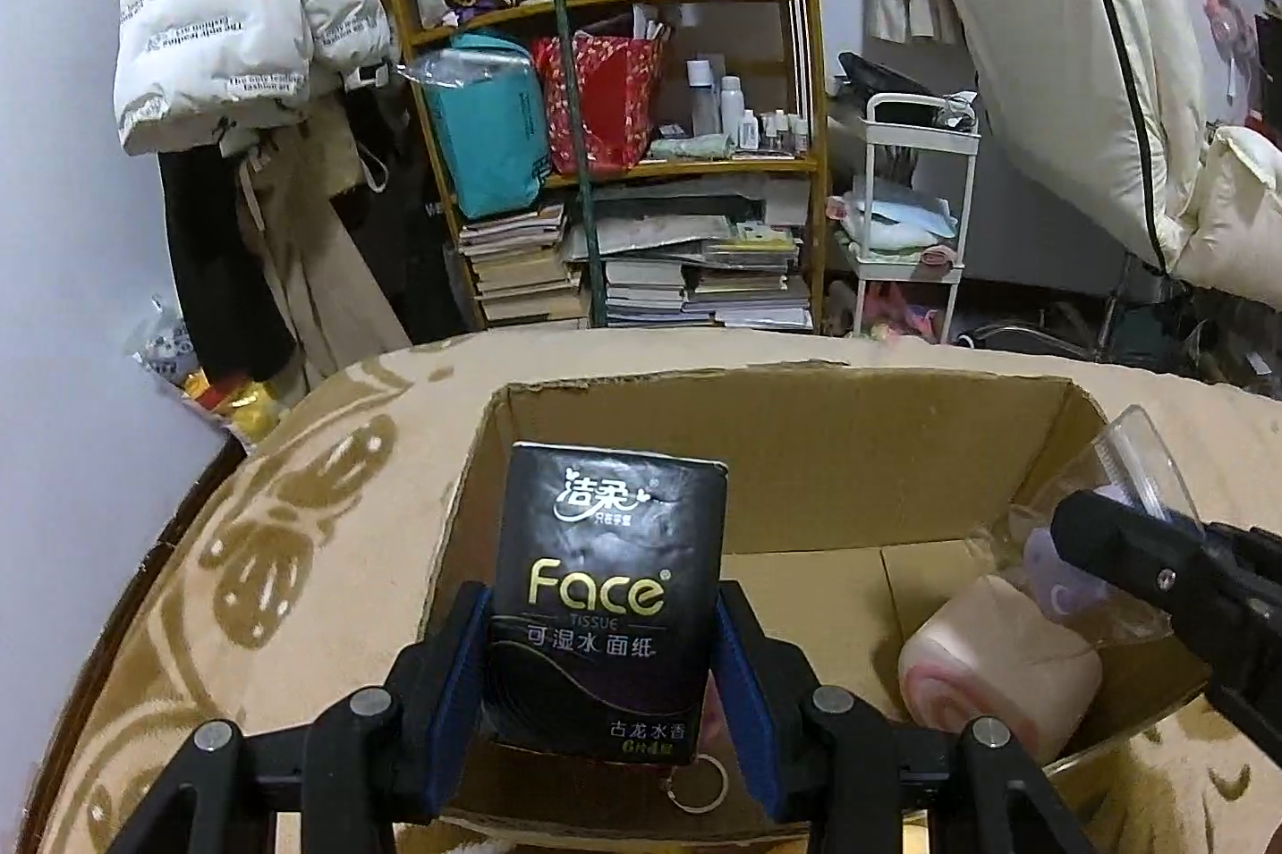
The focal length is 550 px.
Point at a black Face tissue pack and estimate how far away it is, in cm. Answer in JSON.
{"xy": [609, 542], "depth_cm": 10.6}
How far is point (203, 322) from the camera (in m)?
0.767
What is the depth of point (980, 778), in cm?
5.3
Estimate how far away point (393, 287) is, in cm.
100.5
